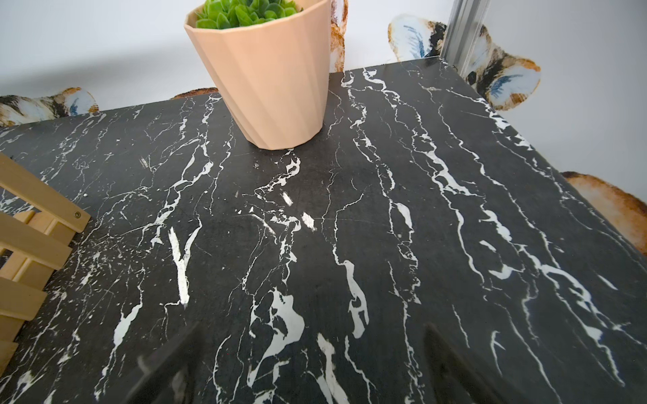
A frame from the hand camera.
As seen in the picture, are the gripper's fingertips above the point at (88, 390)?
Yes.
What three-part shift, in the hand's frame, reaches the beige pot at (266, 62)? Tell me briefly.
That's 0.041 m left, 0.102 m up and 0.153 m forward.
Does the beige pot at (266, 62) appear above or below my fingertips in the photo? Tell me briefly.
The beige pot at (266, 62) appears above the fingertips in the photo.
